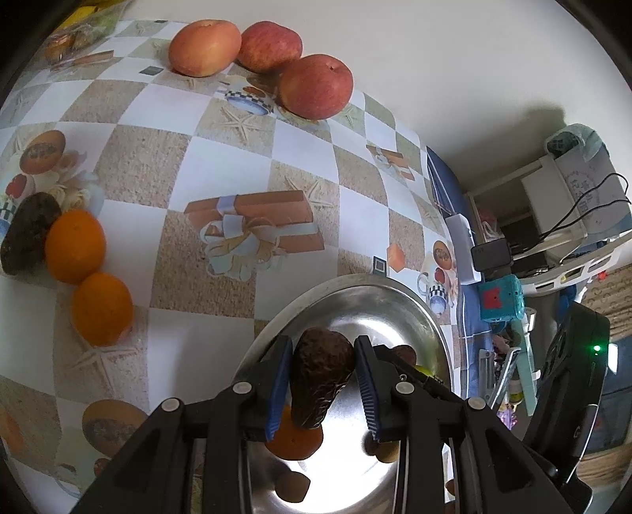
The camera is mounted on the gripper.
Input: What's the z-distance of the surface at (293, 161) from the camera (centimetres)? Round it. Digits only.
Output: 19
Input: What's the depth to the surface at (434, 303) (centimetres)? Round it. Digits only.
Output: 27
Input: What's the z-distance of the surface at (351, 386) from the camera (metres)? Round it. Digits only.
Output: 0.18
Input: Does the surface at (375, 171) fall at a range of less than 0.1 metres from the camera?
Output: No.
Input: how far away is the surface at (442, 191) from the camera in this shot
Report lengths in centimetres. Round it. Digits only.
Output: 39
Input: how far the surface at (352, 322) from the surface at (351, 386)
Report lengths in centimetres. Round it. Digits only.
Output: 5
